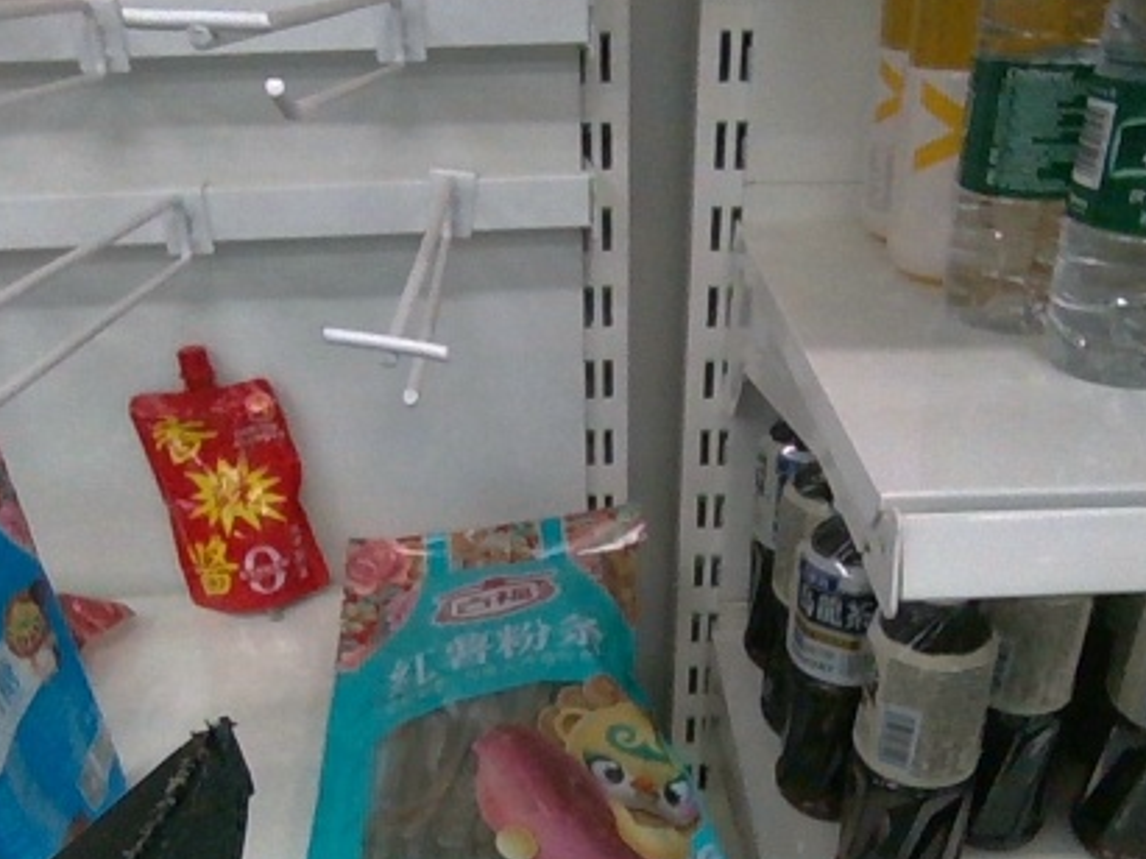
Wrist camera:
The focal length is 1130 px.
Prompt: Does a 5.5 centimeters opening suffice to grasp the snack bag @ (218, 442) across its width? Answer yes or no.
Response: no

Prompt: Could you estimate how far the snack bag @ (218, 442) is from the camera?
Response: 0.706 meters

